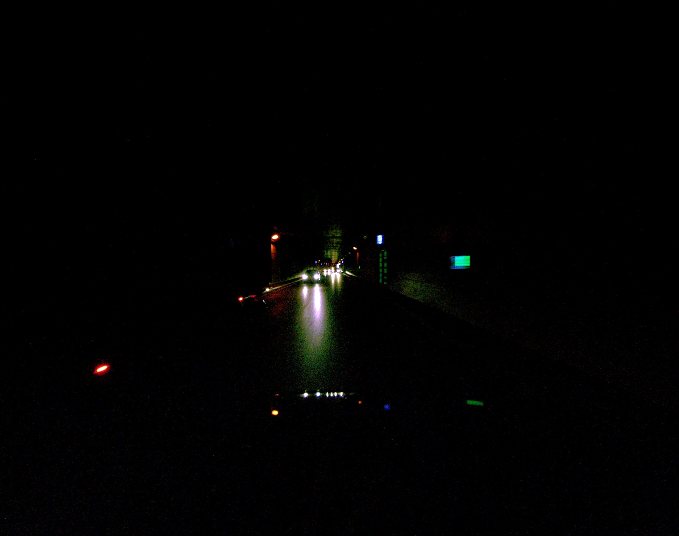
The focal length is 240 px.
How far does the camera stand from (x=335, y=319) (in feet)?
25.3

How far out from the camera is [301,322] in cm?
750

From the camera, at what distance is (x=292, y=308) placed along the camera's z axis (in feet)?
32.6

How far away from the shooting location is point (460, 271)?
5.59 metres

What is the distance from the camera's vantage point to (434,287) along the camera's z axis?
708 centimetres

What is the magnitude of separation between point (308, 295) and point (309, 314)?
6083 millimetres

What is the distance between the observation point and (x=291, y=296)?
14.5 m

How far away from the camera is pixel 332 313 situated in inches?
345

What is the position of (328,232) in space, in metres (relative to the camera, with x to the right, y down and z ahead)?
(-1.05, -3.21, 19.82)

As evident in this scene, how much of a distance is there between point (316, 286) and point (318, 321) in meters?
13.6

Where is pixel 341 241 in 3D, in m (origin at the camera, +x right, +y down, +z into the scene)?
(0.08, -3.29, 26.64)

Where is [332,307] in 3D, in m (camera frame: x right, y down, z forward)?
(-0.35, 1.54, 10.03)

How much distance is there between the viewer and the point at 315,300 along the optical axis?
12.2 metres

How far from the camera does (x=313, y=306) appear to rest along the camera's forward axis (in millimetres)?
10302
